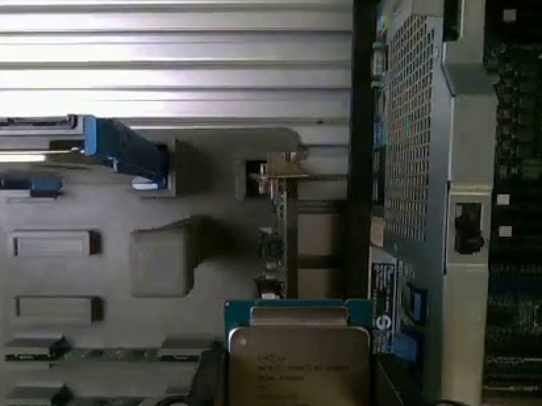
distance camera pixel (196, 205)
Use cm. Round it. Somewhere near 36 cm.
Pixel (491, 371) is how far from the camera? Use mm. Somewhere near 353 mm.
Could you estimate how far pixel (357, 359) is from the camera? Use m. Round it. Approximately 0.14 m.
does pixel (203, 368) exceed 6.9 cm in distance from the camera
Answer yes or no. yes
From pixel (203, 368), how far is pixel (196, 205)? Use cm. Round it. It's about 23 cm.
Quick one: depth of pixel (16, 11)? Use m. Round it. It's roughly 0.36 m from the lens.
